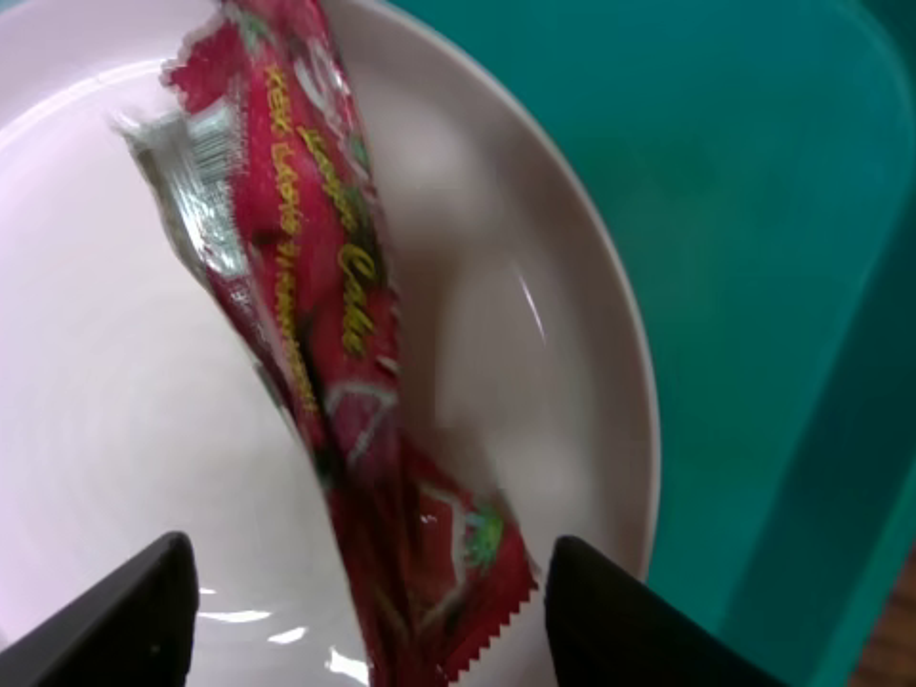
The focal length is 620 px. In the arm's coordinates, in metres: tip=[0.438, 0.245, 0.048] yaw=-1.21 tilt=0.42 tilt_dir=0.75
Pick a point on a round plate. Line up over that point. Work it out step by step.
Round plate: pixel (27, 420)
Spot straight below the gripper: (383, 533)
Gap right in the image ≈ -0.093 m
Gap up in the image ≈ 0.012 m
Image right, in the arm's axes = (cos(yaw), sin(yaw)) = (cos(-1.21), sin(-1.21)) = (0.353, -0.936)
Image up, in the arm's axes = (-sin(yaw), cos(yaw)) = (0.936, 0.353)
Move = gap right · image right + gap up · image up = -0.093 · (0.353, -0.936) + 0.012 · (0.936, 0.353) = (-0.022, 0.091) m
Goal = tip + move = (0.438, 0.245) + (-0.022, 0.091) = (0.416, 0.336) m
Length of the move = √((-0.022)² + 0.091²) = 0.094 m
Lined up before the move (within 0.02 m)? 0.094 ≥ 0.02, so no
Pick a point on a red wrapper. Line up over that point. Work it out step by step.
Red wrapper: pixel (252, 163)
Spot straight below the gripper: (383, 533)
Gap right in the image ≈ -0.022 m
Gap up in the image ≈ 0.065 m
Image right, in the arm's axes = (cos(yaw), sin(yaw)) = (cos(-1.21), sin(-1.21)) = (0.353, -0.936)
Image up, in the arm's axes = (-sin(yaw), cos(yaw)) = (0.936, 0.353)
Move = gap right · image right + gap up · image up = -0.022 · (0.353, -0.936) + 0.065 · (0.936, 0.353) = (0.053, 0.044) m
Goal = tip + move = (0.438, 0.245) + (0.053, 0.044) = (0.491, 0.289) m
Length of the move = √(0.053² + 0.044²) = 0.069 m
Lined up before the move (within 0.02 m)? 0.069 ≥ 0.02, so no
